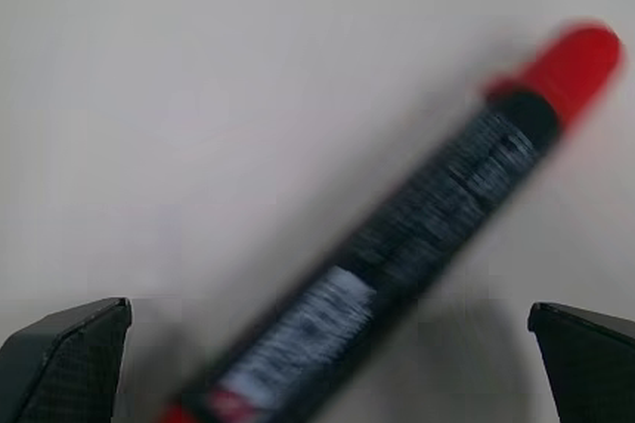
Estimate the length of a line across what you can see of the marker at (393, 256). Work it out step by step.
True size ≈ 1.7 cm
Edges: (359, 222), (428, 291)
Size in pixels = sqrt((428 - 359)^2 + (291 - 222)^2) = 98 px
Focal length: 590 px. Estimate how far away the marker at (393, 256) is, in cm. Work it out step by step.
Depth = focal length * true size / size in pixels = 590 * 1.7 / 98 = 10.2 cm
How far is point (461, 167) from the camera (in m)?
0.108
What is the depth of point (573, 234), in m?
0.120
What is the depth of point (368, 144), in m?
0.125
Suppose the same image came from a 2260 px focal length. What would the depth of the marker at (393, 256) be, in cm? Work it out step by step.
Depth = focal length * true size / size in pixels = 2260 * 1.7 / 98 = 39.2 cm
